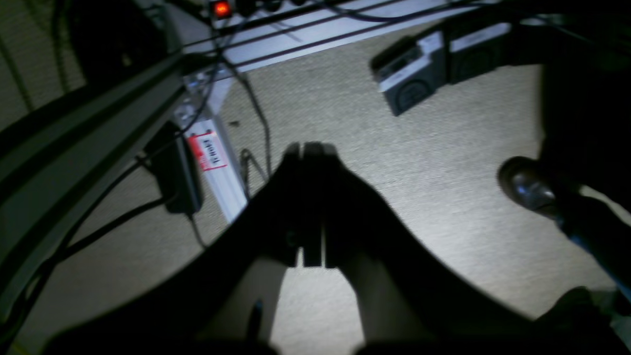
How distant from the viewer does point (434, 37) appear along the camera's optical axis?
0.509 meters

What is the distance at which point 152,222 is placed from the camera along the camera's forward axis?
2.519ft

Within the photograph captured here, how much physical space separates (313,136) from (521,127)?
1.596ft

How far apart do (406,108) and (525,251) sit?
2.226 feet

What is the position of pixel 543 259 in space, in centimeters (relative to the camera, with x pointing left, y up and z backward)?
(-73.7, -26.6, -91.5)

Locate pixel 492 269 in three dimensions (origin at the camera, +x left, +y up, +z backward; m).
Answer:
(-0.562, -0.292, -0.906)

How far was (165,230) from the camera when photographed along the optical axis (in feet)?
2.564

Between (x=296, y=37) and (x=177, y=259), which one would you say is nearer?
(x=296, y=37)

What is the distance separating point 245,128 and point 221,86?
11.5cm

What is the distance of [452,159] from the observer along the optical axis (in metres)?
0.682

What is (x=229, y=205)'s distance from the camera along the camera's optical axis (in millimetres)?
637

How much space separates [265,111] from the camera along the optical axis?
1.884ft

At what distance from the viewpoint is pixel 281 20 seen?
444 mm

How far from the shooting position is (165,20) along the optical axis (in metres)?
0.429

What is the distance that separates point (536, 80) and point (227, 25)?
2.068 feet

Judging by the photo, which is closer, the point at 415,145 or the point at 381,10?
the point at 381,10

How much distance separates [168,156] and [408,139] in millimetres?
501

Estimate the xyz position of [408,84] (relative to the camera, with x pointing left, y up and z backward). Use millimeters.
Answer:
(-174, 174, -538)

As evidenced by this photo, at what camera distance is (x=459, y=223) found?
0.790m

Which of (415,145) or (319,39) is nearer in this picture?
(319,39)

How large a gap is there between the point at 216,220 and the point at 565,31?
0.843m
